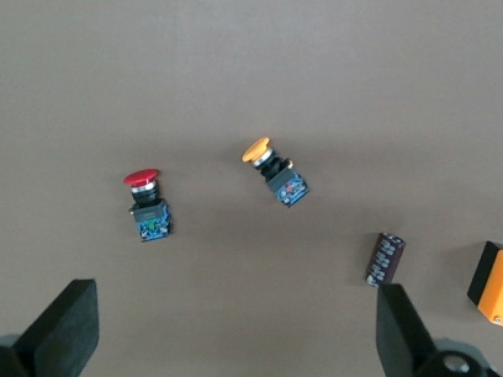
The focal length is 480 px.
The red button within 73 centimetres of the fingers' ends? Write 1 for yes and 0 for no. Answer: 1
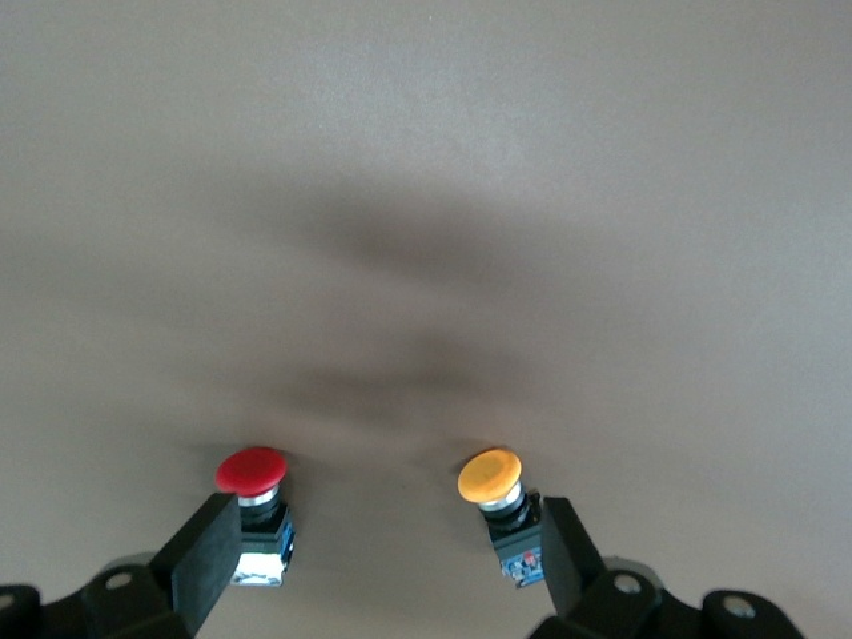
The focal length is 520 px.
The red button within 38 centimetres of the fingers' ends? Write 1 for yes and 0 for no. Answer: 1
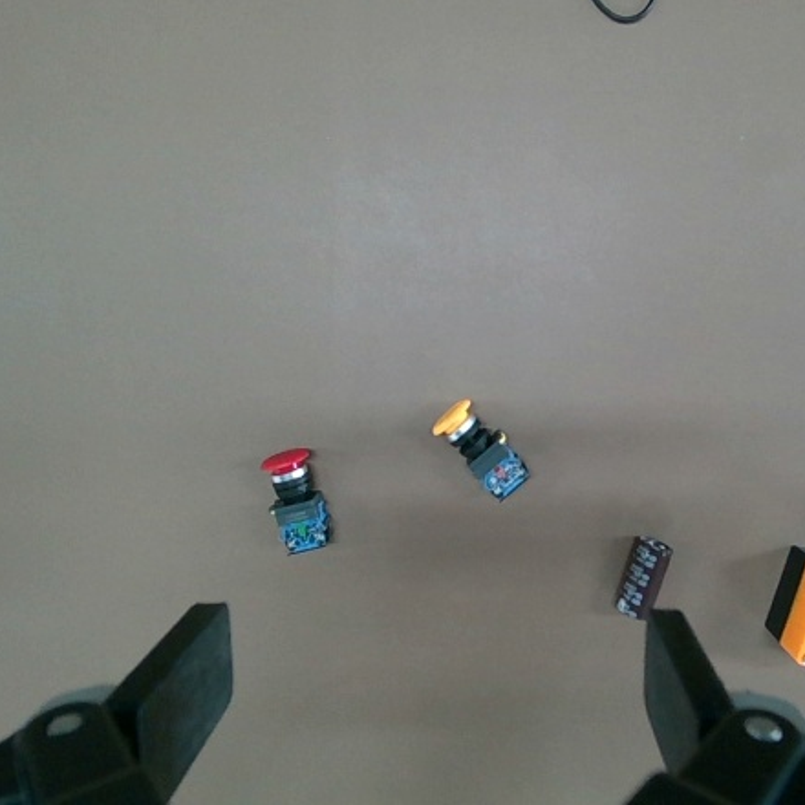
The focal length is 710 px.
The red button within 19 centimetres of the fingers' ends? Write 1 for yes and 0 for no. Answer: 0
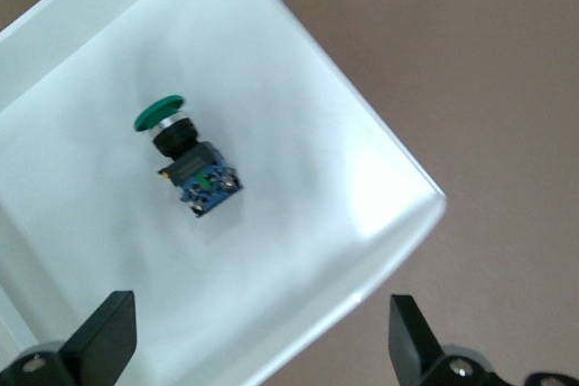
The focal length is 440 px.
The round green cap within 10 centimetres of the fingers' ends? Write 1 for yes and 0 for no. Answer: 0
